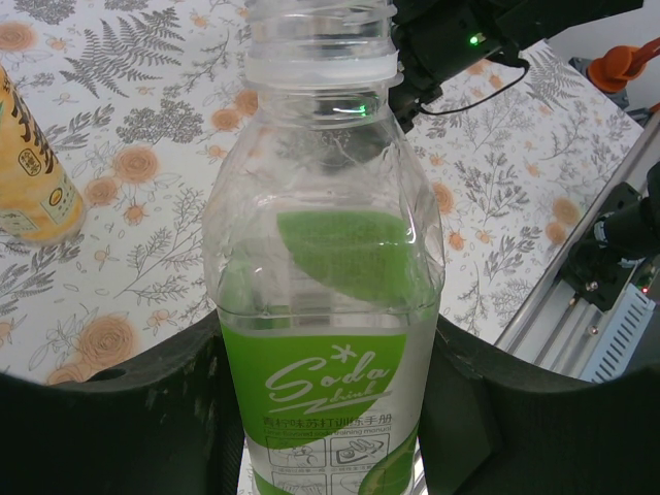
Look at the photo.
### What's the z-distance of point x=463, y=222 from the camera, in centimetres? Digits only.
46.6

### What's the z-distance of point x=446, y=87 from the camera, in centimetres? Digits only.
54.5

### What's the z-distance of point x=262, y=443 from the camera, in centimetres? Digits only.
11.2

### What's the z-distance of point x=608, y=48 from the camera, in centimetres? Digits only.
65.1

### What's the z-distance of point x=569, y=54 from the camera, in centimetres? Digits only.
69.5

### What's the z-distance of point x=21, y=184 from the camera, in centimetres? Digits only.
26.7

